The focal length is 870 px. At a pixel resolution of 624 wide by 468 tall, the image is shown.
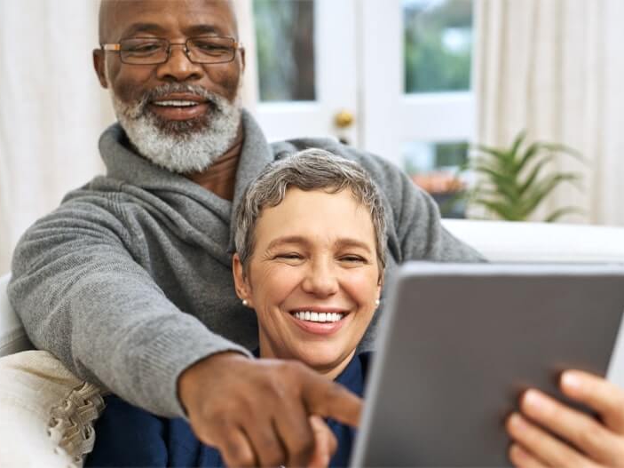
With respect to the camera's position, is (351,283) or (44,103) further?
(44,103)

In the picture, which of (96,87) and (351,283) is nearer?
(351,283)

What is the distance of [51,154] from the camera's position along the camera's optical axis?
2265mm

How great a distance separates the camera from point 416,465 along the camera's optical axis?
0.77 metres

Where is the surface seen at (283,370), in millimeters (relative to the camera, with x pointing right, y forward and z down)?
(-25, 765, 120)

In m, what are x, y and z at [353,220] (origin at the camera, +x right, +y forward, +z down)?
(0.06, 1.27, -0.02)

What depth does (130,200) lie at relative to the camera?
150 centimetres

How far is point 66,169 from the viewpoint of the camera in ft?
7.50

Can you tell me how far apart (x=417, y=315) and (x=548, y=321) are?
132 millimetres

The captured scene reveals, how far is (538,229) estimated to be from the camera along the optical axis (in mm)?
1729

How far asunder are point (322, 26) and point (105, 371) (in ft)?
6.49

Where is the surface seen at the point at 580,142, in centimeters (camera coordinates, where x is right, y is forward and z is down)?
(80, 258, -27)

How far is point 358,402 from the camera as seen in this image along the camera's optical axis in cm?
73

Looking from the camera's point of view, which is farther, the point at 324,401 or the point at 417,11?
the point at 417,11

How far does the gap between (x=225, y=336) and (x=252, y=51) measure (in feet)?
3.68

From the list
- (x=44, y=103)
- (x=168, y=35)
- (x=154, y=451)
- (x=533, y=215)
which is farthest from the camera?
(x=533, y=215)

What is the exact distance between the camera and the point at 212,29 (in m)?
1.54

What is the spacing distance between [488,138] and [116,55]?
1381mm

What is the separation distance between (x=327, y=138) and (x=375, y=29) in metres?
1.17

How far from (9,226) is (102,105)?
39 cm

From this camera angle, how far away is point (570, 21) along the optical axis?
8.28 feet

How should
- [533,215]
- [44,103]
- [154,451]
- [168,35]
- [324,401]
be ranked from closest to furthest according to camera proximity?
[324,401]
[154,451]
[168,35]
[44,103]
[533,215]

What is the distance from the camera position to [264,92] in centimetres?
280
